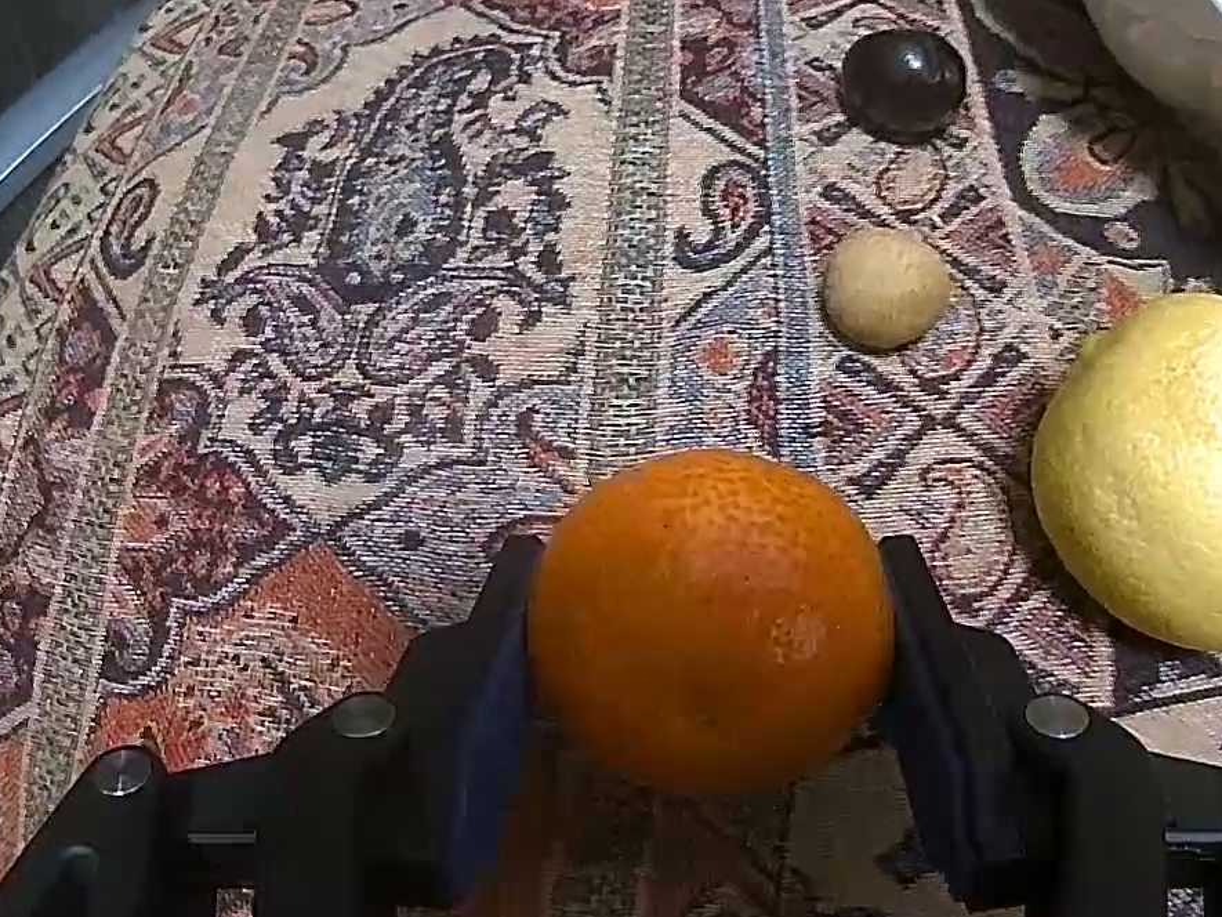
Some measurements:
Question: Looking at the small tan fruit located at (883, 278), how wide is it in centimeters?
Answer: 2.4 centimetres.

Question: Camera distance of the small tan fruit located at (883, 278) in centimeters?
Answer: 15.0 centimetres.

